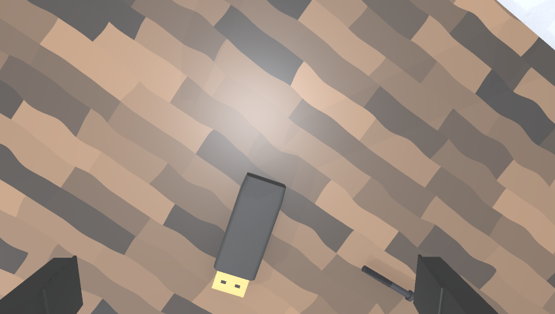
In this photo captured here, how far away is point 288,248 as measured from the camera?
0.177 metres

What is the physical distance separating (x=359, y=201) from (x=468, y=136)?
0.054 m

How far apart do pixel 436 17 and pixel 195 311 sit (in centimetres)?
16.1

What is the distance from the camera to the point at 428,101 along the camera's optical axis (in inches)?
6.70

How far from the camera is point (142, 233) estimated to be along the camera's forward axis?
0.566 feet

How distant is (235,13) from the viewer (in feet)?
0.527

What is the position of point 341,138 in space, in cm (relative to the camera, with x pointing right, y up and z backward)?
(2.7, 0.8, -17.1)

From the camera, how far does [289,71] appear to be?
165 mm

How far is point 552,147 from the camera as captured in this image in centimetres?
17.6

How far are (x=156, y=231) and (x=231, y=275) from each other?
1.45 inches

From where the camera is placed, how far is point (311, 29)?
6.42 inches

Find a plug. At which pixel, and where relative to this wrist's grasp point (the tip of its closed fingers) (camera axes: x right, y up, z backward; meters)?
(247,233), offset (-0.003, 0.009, -0.034)

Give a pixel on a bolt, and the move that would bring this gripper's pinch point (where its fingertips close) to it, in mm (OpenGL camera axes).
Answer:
(389,283), offset (58, -15, -45)

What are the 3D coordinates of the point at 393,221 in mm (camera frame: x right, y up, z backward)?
(51, -28, -178)

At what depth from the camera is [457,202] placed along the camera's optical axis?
0.583 feet

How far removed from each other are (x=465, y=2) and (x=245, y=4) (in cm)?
8.8
